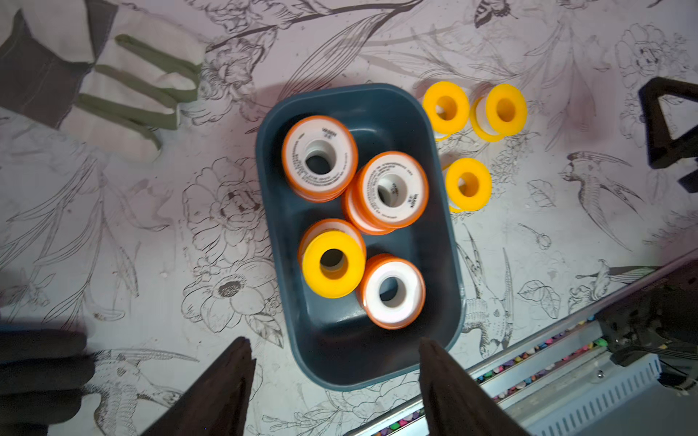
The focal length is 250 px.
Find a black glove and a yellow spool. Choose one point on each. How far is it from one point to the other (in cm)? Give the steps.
Black glove: pixel (56, 370), depth ≈ 21.8 cm
Yellow spool: pixel (331, 282), depth ≈ 22.9 cm
Gap across the image ≈ 25.4 cm
Depth gap = 22.9 − 21.8 = 1.1 cm
Straight-line distance = √(gap across the image² + depth gap²) = √(25.4² + 1.1²) = 25.4 cm
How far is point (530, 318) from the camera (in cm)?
31.3
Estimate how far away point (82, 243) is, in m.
0.245
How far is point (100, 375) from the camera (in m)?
0.242
